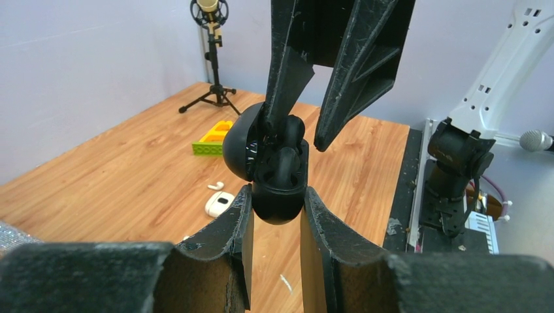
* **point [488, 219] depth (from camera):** 49.4 centimeters
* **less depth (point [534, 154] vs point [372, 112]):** point [534, 154]
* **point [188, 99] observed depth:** 87.6 centimeters
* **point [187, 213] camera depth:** 49.9 centimeters
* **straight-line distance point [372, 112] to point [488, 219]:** 42.8 centimeters
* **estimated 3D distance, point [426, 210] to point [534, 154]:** 37.8 centimeters
